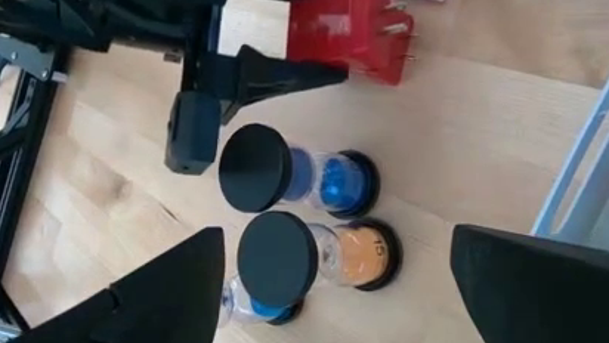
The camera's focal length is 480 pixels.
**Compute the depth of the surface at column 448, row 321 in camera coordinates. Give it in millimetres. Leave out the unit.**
276

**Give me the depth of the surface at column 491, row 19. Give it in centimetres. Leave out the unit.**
28.1

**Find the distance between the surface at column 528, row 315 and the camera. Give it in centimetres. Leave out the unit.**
8.1

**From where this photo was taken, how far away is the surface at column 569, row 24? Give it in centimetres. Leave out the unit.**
25.5

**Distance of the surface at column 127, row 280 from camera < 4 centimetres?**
No.

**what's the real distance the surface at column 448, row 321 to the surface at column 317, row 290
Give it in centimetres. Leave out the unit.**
9.3

